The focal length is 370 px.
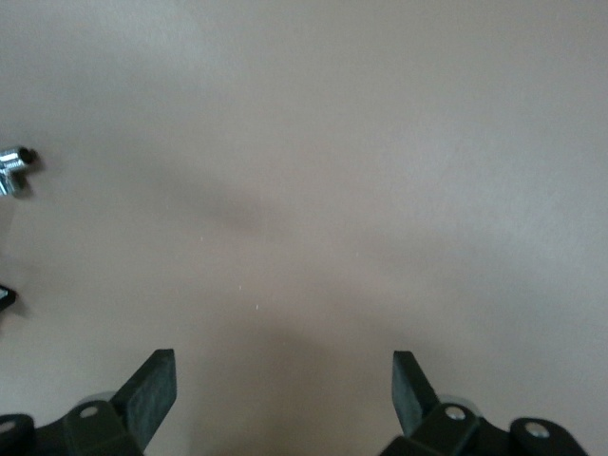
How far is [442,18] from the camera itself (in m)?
0.296

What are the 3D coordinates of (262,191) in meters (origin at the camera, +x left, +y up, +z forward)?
(0.040, 0.037, 0.334)

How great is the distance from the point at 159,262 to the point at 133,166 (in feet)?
0.303

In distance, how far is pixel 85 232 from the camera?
0.347 meters

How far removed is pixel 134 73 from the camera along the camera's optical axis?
0.311 m

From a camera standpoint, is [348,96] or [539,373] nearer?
[348,96]

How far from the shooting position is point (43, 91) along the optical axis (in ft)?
1.038

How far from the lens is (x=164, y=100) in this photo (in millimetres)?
316

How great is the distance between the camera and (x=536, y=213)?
0.334m

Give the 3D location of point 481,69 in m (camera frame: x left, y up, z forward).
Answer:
(-0.145, 0.135, 0.305)

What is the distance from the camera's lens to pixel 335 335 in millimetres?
368

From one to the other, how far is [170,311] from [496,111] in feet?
1.158

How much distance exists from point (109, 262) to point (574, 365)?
474 mm

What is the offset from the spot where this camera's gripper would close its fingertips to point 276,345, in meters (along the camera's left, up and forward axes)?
(0.020, -0.052, 0.208)

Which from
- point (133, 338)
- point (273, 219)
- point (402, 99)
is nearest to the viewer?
point (402, 99)

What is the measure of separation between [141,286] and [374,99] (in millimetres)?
280

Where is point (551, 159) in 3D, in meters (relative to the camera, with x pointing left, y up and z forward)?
(-0.215, 0.064, 0.322)

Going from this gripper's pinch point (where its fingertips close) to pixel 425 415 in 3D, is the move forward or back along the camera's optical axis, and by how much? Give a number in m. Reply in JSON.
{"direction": "back", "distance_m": 0.051}

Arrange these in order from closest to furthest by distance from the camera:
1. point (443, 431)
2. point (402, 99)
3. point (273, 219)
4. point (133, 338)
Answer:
point (443, 431), point (402, 99), point (273, 219), point (133, 338)

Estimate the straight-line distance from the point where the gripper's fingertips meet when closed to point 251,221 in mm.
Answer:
195

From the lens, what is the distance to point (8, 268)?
35.7 centimetres

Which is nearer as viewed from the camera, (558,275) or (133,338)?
(558,275)

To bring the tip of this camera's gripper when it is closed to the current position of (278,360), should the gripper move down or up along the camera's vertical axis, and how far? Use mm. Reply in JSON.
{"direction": "down", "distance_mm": 69}

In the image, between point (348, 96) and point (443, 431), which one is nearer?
point (443, 431)

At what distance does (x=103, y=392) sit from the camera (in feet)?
1.280

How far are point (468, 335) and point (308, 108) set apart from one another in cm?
26.8

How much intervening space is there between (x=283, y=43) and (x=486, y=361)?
35.9 centimetres
